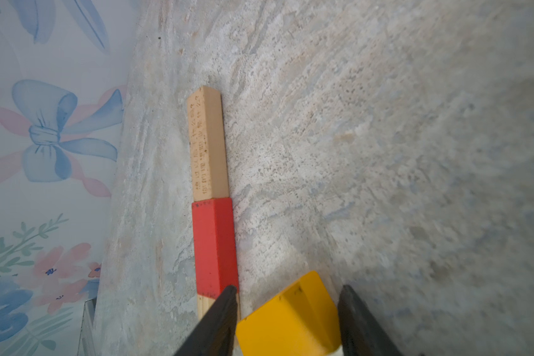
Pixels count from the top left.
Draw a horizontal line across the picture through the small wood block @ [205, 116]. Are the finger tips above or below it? The finger tips appear below the small wood block @ [205, 116] in the picture.
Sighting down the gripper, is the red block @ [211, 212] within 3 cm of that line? No.
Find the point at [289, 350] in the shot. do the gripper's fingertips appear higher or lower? In the shot, the gripper's fingertips appear higher than the point at [289, 350].
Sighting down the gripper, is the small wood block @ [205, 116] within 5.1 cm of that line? No.
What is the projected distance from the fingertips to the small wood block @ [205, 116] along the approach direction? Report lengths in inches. About 3.3 in.
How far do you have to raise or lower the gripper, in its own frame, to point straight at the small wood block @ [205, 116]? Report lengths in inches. It's 2.2 in up in the gripper's frame.
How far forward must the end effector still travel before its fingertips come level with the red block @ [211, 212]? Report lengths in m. Roughly 0.050 m.
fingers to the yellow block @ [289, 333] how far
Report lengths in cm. Around 1.5 cm to the yellow block @ [289, 333].
